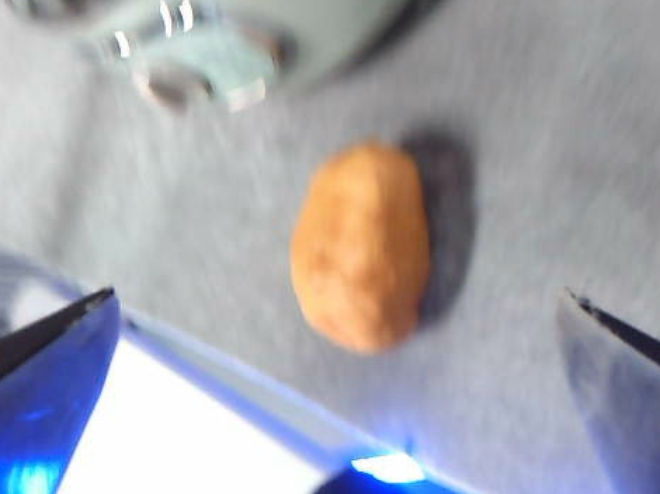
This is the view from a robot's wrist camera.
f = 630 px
With the gripper opened to 3 centimeters, will the potato fit between the fingers?
A. No B. Yes
A. No
Tell me the distance from the viewpoint to the potato.
A. 12.3 centimeters B. 26.7 centimeters
B. 26.7 centimeters
The potato — how long is it?
A. 9.2 centimeters B. 5.3 centimeters C. 15.9 centimeters
A. 9.2 centimeters
